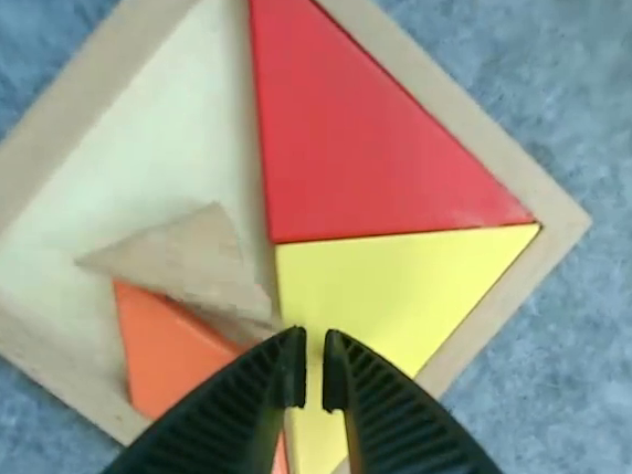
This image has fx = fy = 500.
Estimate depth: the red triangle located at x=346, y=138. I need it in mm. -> 120
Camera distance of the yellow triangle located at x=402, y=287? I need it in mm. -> 124
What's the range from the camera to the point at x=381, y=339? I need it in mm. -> 125
